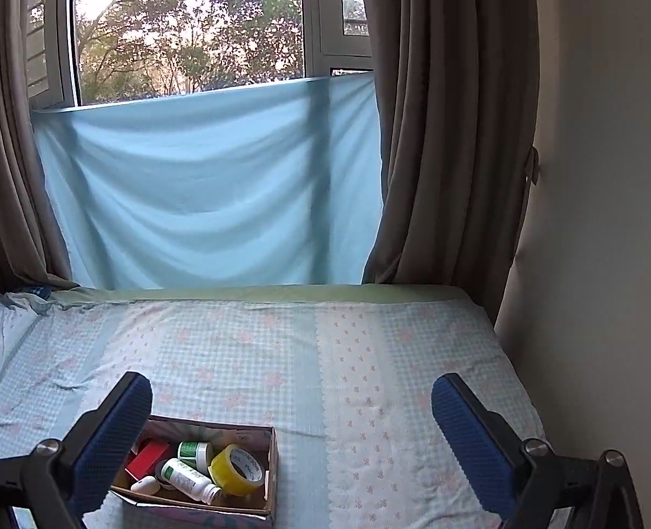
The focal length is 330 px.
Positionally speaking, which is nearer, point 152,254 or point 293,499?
point 293,499

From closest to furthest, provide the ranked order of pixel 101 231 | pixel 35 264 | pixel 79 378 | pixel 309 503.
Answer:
pixel 309 503 < pixel 79 378 < pixel 35 264 < pixel 101 231

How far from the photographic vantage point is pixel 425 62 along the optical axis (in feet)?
2.275

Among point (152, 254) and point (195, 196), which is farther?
point (152, 254)

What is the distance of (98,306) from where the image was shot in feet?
2.981

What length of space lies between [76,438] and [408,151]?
2.896 ft

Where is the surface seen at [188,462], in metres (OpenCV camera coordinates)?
(-0.240, 0.359, 0.486)

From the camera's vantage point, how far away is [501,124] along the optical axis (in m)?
0.812

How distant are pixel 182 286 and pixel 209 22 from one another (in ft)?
3.322

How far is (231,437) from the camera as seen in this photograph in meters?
0.544

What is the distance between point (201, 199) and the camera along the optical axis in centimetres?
108.4

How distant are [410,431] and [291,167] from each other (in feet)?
2.788

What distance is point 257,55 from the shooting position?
35.22 inches

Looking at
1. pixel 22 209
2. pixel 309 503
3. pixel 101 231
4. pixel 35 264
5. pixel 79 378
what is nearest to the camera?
pixel 309 503

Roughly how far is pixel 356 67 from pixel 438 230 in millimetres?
566

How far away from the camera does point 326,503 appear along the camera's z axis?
494 millimetres

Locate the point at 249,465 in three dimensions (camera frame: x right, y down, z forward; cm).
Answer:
(-13.3, 37.4, 52.4)

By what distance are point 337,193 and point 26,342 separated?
1.196 meters

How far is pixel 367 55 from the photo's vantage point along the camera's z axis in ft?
2.890

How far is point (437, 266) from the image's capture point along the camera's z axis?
1.063m

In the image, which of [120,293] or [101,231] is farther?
[101,231]

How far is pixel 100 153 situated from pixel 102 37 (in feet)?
1.487

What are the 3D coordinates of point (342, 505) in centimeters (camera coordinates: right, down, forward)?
(4.3, 43.7, 49.0)
